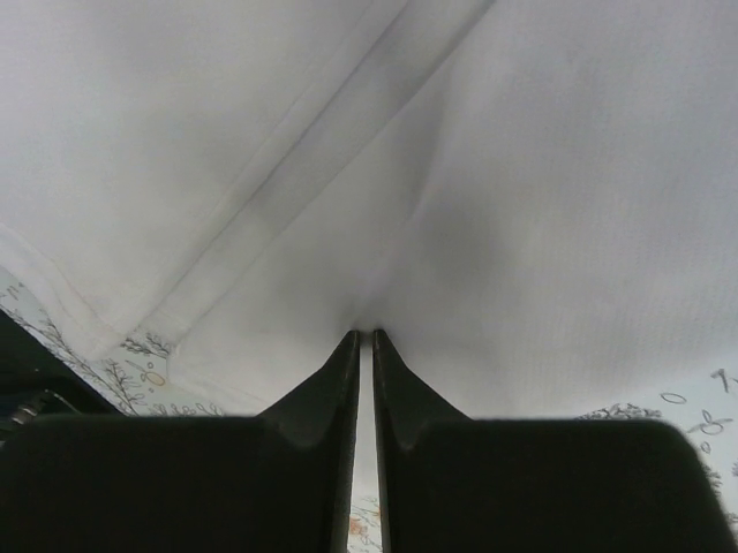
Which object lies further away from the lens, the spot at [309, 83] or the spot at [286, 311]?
the spot at [286, 311]

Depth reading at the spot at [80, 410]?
around 8.9 inches

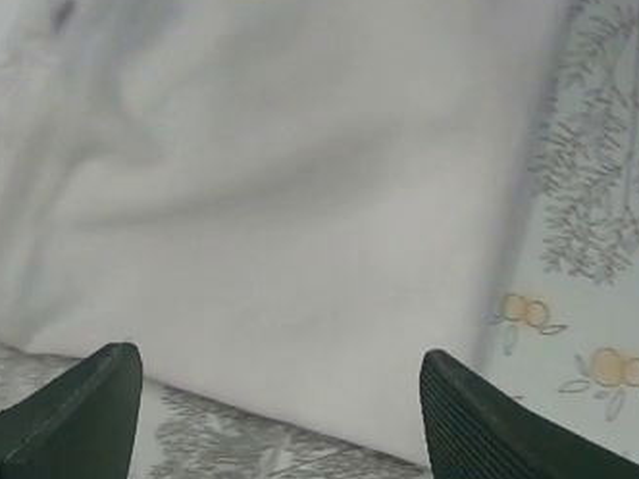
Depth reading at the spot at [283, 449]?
around 9.9 inches

